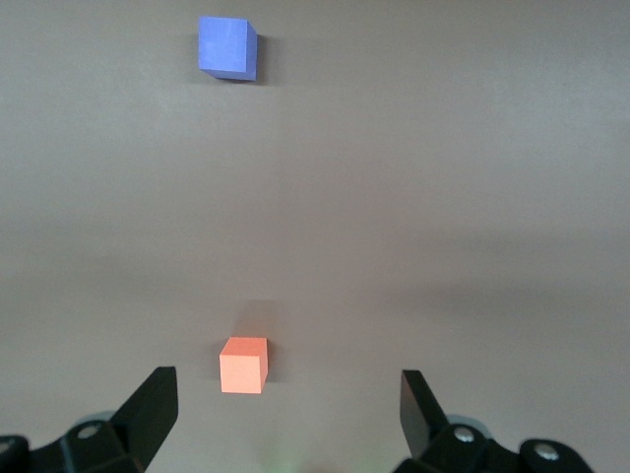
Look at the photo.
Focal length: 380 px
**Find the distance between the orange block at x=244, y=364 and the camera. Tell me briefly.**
Seen from the camera, the orange block at x=244, y=364 lies at a depth of 56.3 cm.

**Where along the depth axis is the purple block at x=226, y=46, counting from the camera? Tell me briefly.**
The purple block at x=226, y=46 has a depth from the camera of 45.9 cm.

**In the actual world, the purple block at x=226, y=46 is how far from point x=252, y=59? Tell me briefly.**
The distance from the purple block at x=226, y=46 to point x=252, y=59 is 4.2 cm.

